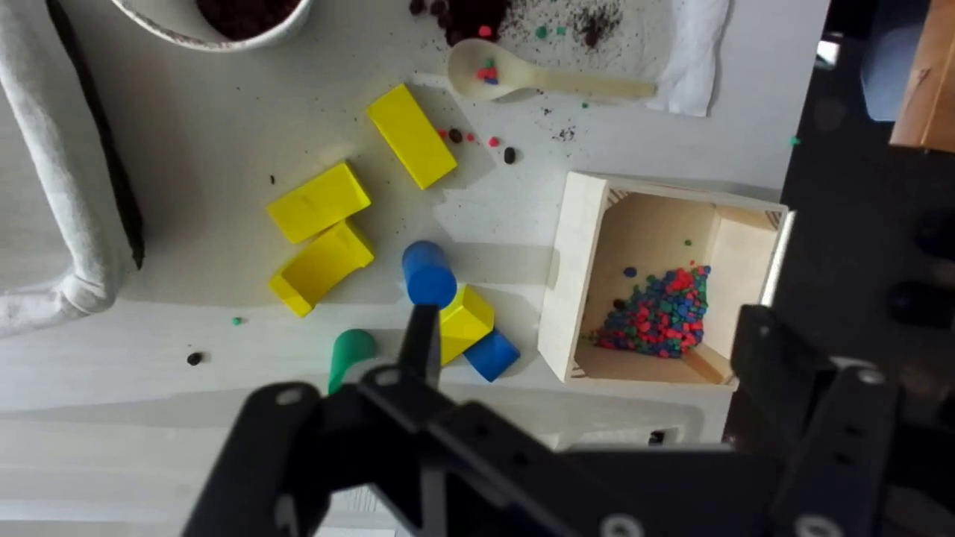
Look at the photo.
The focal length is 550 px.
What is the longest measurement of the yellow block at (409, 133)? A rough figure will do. 6 cm
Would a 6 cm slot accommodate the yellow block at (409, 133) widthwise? yes
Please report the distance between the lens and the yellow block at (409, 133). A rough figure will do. 34 cm
